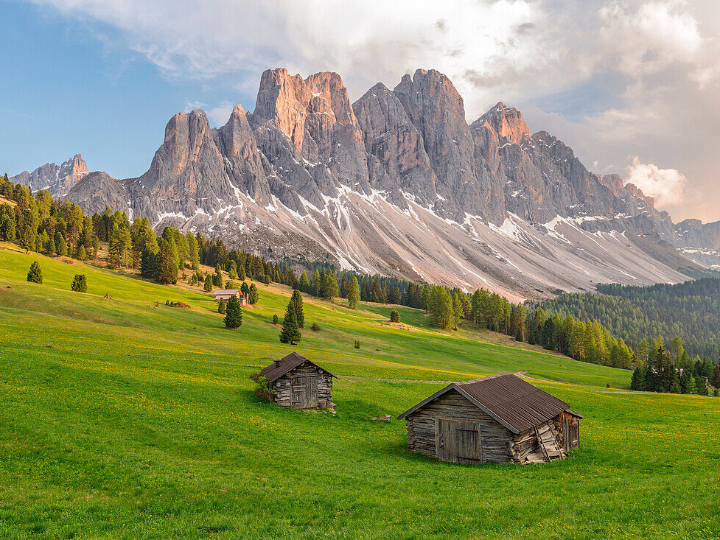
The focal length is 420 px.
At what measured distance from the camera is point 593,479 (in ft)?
70.4

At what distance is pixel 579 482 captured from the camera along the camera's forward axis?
2094 cm

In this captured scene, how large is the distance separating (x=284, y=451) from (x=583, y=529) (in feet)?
58.1

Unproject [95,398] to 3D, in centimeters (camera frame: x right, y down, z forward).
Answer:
(-1802, 880, 2929)

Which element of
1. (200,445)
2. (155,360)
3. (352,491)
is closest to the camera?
(352,491)

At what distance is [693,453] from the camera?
27107mm

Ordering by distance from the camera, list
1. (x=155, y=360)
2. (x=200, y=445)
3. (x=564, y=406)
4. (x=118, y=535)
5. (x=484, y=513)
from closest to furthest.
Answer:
(x=118, y=535)
(x=484, y=513)
(x=200, y=445)
(x=564, y=406)
(x=155, y=360)

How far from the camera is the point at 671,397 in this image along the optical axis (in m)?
64.1

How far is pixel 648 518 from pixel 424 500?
27.2 feet

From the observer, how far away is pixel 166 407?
102 feet

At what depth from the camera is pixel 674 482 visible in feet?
61.9

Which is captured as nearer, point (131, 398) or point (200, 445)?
point (200, 445)

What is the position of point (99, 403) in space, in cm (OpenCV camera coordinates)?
(-1729, 890, 2850)

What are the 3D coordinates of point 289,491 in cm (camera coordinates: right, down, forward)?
(-316, 1003, 1901)

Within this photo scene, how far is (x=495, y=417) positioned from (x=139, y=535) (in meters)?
19.8

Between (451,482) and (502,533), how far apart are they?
863 centimetres

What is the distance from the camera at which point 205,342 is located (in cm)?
6418

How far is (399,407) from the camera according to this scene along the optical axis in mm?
42891

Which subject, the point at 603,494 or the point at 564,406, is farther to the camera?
the point at 564,406

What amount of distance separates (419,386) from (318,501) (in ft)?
119

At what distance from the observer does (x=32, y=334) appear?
46757 millimetres

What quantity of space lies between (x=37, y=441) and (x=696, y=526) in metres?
27.7
